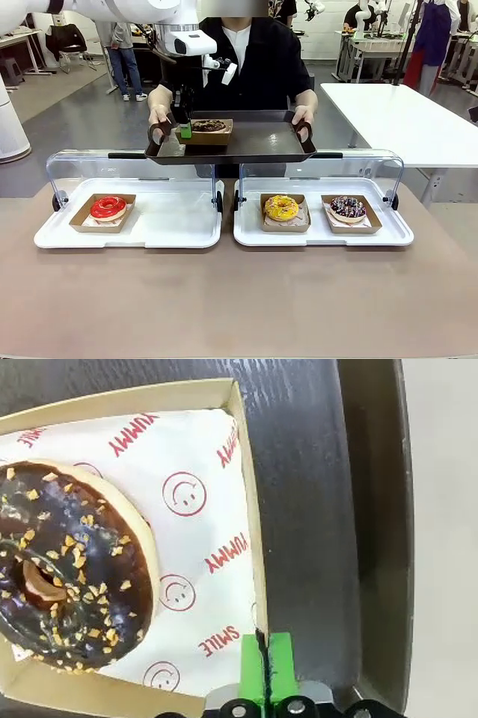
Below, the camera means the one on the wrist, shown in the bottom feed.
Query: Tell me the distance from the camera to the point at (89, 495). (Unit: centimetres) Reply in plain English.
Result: Looks like 15 centimeters.
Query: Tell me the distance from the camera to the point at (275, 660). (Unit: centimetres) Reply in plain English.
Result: Looks like 13 centimeters.
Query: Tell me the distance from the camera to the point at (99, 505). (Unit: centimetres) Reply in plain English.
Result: Looks like 15 centimeters.
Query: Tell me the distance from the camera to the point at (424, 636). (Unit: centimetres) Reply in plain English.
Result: Looks like 46 centimeters.
